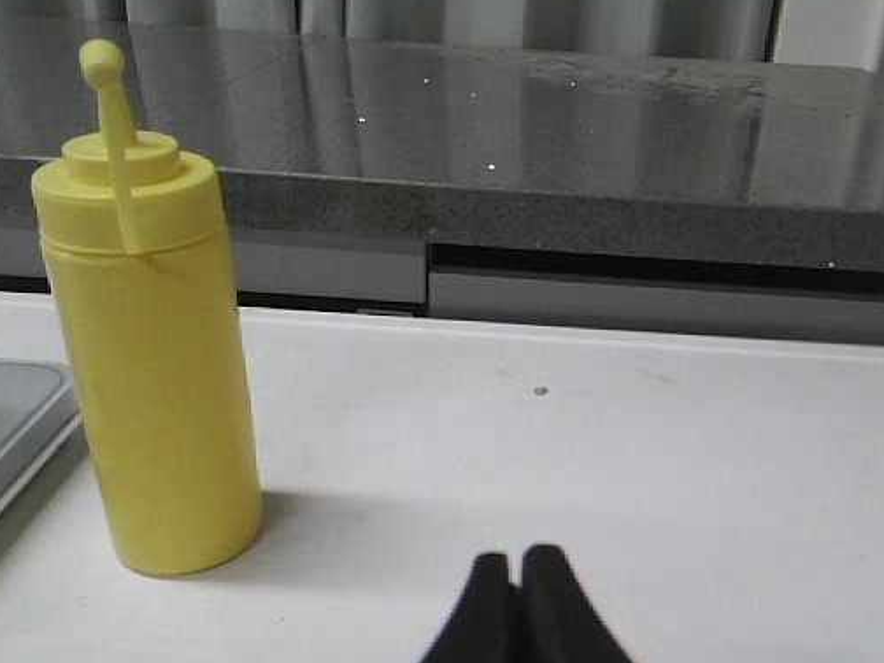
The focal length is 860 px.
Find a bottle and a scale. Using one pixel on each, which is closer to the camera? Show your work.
Bottle: at (134, 242), depth ~ 29.0 cm
Scale: at (18, 404), depth ~ 40.5 cm
Depths: 29.0 < 40.5
Answer: bottle
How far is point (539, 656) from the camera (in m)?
0.087
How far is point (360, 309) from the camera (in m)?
0.608
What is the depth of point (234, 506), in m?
0.356
